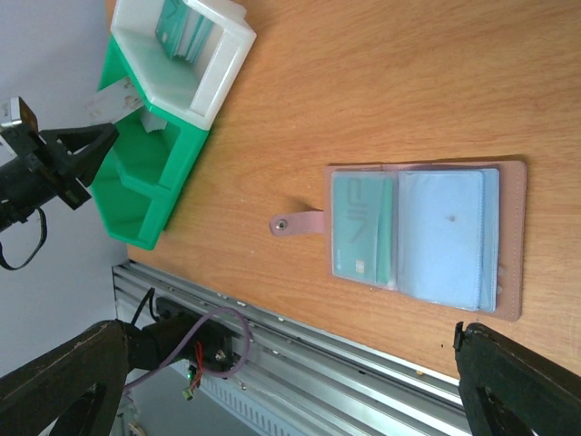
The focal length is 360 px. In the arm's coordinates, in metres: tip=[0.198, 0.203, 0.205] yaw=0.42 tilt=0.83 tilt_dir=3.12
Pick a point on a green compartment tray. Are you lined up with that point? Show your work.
Green compartment tray: pixel (140, 179)
Spot straight below the gripper: (497, 242)
Error right in the image ≈ -0.394 m
Error up in the image ≈ 0.033 m
Image right, in the arm's axes = (cos(yaw), sin(yaw)) = (cos(0.42), sin(0.42)) = (0.913, 0.408)
Image up, in the arm's axes = (-sin(yaw), cos(yaw)) = (-0.408, 0.913)
Move = error right · image right + error up · image up = -0.394 · (0.913, 0.408) + 0.033 · (-0.408, 0.913) = (-0.373, -0.131) m
Goal = tip + move = (0.198, 0.203) + (-0.373, -0.131) = (-0.175, 0.072) m
Distance to move = √((-0.373)² + (-0.131)²) = 0.395 m
Lined up (within 0.02 m)? 0.395 ≥ 0.02, so no
